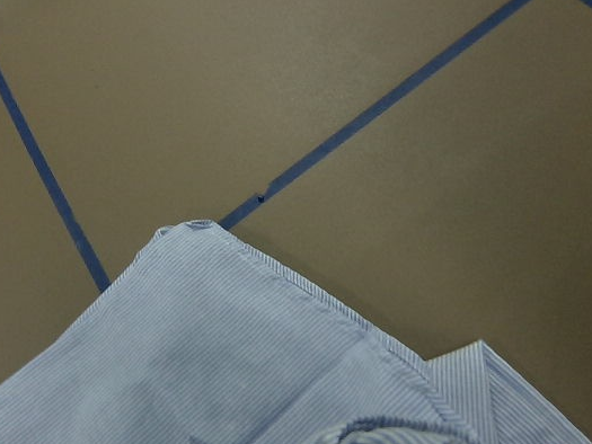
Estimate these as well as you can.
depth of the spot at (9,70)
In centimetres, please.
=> 48
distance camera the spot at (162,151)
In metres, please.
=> 0.40
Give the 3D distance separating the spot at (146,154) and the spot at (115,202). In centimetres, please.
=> 4
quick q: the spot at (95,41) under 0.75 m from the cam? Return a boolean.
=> True
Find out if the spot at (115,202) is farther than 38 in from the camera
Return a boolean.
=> False
